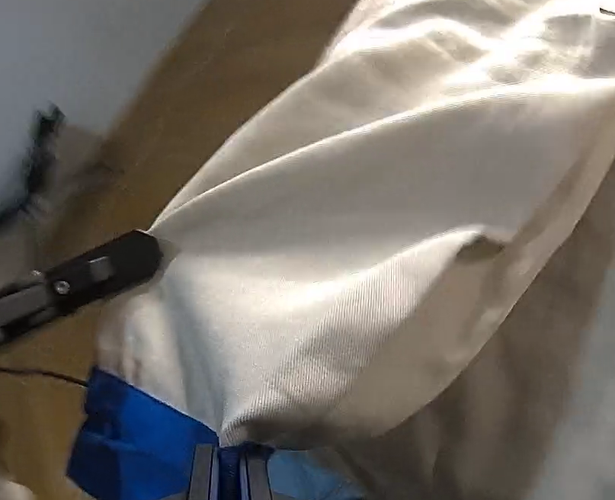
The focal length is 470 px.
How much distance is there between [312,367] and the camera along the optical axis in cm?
13.3

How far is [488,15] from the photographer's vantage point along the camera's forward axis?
0.22 metres

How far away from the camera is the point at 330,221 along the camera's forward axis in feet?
0.58

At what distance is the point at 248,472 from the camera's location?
10.3 centimetres

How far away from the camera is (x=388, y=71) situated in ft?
0.75

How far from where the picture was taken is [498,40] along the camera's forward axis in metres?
0.21

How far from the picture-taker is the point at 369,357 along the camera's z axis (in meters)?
0.14

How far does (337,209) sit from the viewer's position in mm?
179

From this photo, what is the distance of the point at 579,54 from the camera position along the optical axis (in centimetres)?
17.9
